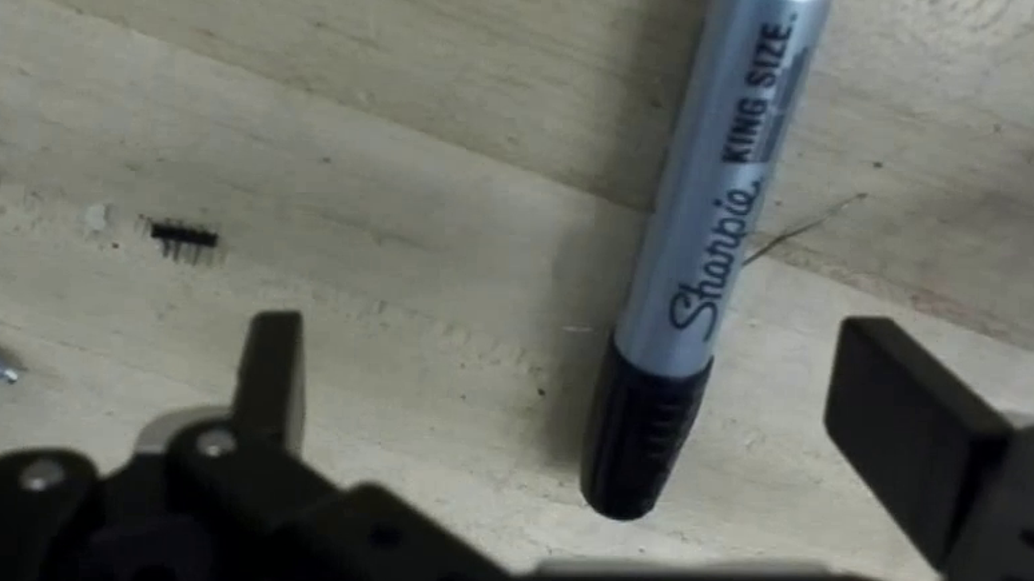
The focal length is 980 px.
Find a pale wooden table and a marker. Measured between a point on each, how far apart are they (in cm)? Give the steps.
Pale wooden table: pixel (327, 4), depth ~ 19.4 cm
Marker: pixel (708, 194), depth ~ 18.8 cm
Gap across the image ~ 8.3 cm
Depth gap = 19.4 - 18.8 = 0.6 cm
Straight-line distance = sqrt(gap across the image**2 + depth gap**2) = sqrt(8.3**2 + 0.6**2) = 8.3 cm
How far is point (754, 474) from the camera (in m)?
0.26
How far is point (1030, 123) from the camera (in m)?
0.19
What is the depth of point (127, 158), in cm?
21.9
